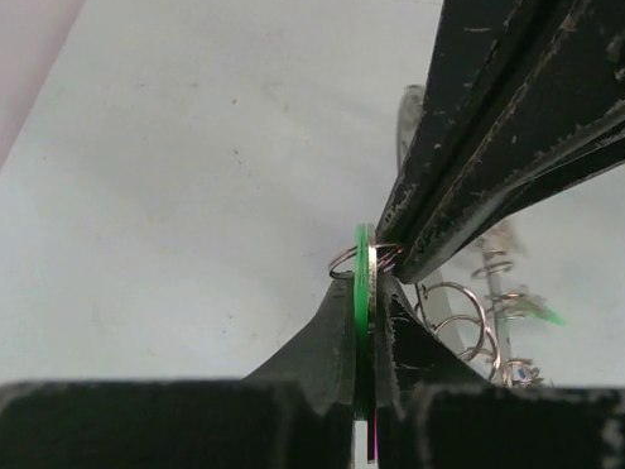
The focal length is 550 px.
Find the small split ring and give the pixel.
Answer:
(345, 257)

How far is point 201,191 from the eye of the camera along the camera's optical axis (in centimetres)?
48.8

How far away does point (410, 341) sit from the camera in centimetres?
9.5

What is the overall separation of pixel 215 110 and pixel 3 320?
0.308 meters

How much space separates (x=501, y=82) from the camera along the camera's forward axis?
8.7cm

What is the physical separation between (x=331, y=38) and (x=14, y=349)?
1.400ft

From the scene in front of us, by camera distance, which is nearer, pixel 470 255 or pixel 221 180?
pixel 470 255

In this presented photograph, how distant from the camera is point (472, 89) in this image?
0.291 feet

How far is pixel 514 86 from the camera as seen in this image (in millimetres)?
85

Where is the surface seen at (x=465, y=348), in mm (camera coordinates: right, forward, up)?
(107, 371, -79)

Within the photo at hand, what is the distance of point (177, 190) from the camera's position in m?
0.501

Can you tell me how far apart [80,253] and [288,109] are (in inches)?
9.86

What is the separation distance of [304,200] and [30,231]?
0.314 meters

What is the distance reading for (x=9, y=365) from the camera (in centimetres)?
56.6

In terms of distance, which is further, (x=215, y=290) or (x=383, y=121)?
(x=215, y=290)

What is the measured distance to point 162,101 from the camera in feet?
1.728

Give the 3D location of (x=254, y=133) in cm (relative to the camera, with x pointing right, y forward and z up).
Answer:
(-4.8, 47.1, 8.6)

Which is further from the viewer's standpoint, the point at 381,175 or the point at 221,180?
the point at 221,180
